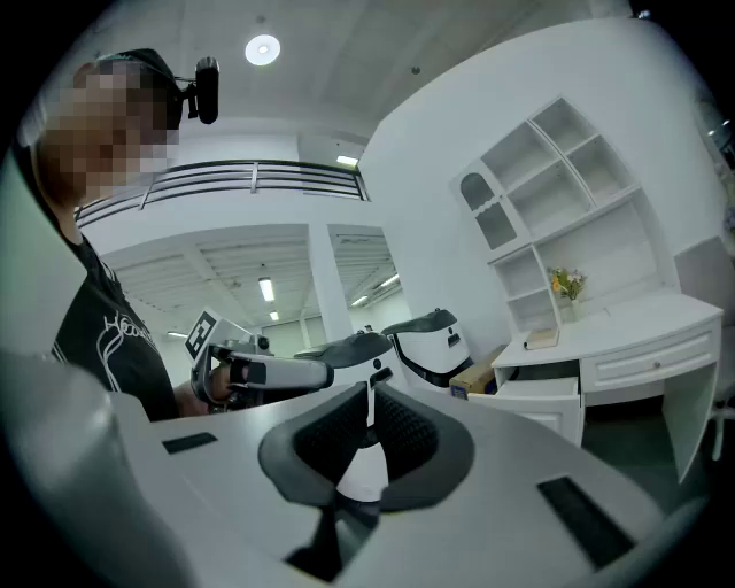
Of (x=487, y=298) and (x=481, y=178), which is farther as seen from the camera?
(x=487, y=298)

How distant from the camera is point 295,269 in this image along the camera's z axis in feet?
9.478

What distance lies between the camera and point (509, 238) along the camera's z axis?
84.3cm

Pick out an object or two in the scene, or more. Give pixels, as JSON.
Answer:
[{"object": "drawer", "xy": [539, 389]}]

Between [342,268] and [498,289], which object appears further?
[342,268]

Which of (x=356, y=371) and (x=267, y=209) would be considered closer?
(x=356, y=371)

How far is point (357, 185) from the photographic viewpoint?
2546mm

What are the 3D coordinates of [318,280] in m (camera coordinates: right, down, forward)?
(-0.508, -0.133, 1.663)

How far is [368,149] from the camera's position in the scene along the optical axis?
232.4cm

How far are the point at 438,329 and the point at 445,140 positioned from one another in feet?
5.684

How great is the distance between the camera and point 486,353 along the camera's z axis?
1.265m

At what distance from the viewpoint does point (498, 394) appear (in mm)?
618

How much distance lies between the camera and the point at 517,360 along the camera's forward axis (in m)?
0.624

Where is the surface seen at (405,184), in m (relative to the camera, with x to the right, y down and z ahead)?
(0.418, -1.286, 1.805)

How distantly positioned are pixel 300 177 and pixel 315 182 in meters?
0.234

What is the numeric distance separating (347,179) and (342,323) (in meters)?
2.313

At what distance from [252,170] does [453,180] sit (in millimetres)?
2447

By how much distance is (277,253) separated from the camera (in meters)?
2.322
